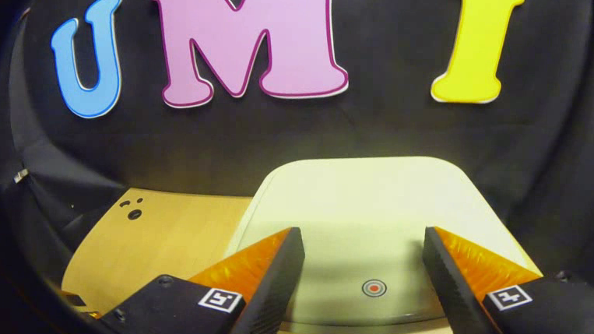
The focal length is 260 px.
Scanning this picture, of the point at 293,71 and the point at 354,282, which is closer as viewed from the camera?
the point at 354,282

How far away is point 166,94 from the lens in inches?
16.97

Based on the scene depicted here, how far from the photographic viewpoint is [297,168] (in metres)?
0.266

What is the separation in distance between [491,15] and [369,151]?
0.379 metres

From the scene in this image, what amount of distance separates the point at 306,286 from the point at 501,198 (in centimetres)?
68.8

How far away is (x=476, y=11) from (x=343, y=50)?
0.243m

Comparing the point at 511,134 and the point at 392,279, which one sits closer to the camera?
the point at 392,279

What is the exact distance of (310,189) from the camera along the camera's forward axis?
23.0 cm

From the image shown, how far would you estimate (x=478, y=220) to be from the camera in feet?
0.496

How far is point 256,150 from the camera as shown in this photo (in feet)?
1.685

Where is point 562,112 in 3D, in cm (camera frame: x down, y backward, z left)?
(-12.6, -33.3, -62.9)

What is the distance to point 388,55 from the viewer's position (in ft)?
1.123

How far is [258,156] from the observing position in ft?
1.719

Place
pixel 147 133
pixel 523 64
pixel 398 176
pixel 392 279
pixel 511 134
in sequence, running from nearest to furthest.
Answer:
pixel 392 279 < pixel 398 176 < pixel 523 64 < pixel 511 134 < pixel 147 133

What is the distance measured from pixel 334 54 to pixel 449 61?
19.9 cm

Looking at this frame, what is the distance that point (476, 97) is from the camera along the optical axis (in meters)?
0.361

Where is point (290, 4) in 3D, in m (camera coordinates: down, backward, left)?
(-0.271, -0.304, 0.026)

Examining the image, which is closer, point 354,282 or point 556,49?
point 354,282

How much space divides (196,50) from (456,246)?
457mm

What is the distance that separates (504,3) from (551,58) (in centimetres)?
19.5

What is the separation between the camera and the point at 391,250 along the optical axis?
0.496 feet

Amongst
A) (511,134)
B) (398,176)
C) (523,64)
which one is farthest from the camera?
(511,134)

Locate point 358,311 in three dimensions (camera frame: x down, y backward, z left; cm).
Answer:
(9.4, -11.7, -2.7)
